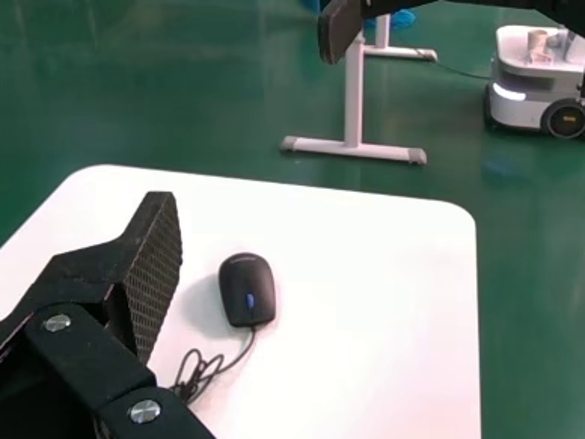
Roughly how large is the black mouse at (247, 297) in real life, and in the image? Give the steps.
True size ≈ 7.7 cm
Opposite edges: (243, 252), (251, 326)
Size in the image = √((251 − 243)² + (326 − 252)²) = 74 px
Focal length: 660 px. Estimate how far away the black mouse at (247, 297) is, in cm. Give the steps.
Depth = focal length × true size ÷ size in the image = 660 × 7.7 ÷ 74 = 68.7 cm
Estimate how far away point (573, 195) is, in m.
2.114
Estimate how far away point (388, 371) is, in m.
0.657
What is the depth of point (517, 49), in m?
2.254
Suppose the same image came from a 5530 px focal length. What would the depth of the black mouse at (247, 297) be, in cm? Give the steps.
Depth = focal length × true size ÷ size in the image = 5530 × 7.7 ÷ 74 = 575.4 cm
